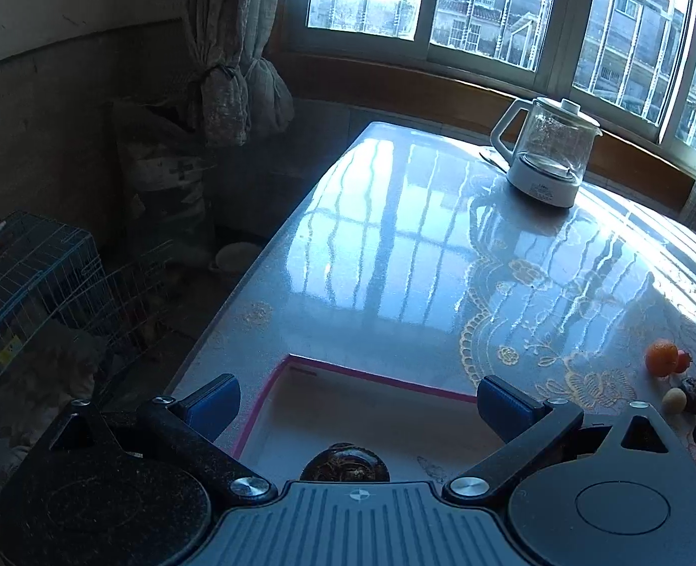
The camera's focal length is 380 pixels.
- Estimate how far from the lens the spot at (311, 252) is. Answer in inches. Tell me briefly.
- The spot at (311, 252) sits about 14.8 in away.
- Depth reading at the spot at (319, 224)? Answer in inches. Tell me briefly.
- Roughly 16.4 in from the viewpoint.
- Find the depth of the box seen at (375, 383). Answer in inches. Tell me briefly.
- Its depth is about 9.3 in.
